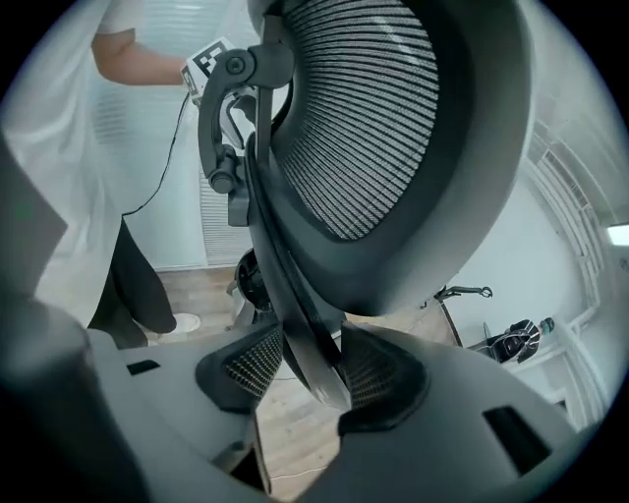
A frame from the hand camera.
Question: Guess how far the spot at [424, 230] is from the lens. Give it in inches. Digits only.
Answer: 2.9

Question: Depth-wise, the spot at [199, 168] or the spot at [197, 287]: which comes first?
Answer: spot at [199, 168]

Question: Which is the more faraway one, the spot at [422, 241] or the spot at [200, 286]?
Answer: spot at [200, 286]

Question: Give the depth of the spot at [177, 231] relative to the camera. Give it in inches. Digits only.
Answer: 24.3

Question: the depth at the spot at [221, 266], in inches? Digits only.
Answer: 38.5

